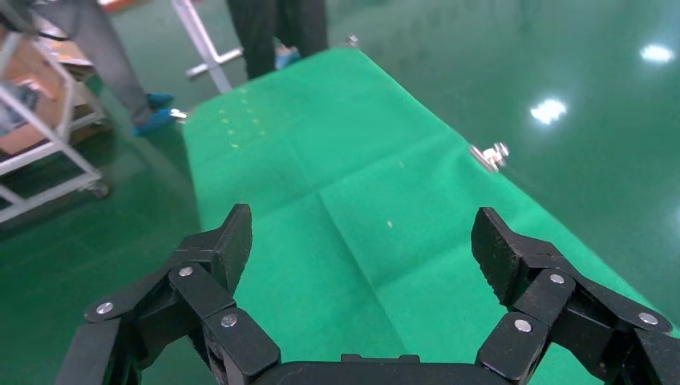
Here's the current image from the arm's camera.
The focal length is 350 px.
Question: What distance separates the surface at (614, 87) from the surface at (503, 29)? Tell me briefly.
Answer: Approximately 2.2ft.

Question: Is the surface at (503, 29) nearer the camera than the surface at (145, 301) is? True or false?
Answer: false

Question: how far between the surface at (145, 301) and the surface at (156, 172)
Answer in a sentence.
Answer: It comes to 6.0ft.

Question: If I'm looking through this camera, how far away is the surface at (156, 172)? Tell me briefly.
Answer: Roughly 5.6ft from the viewpoint.

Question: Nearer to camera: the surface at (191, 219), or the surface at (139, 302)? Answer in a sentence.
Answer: The surface at (139, 302) is in front.

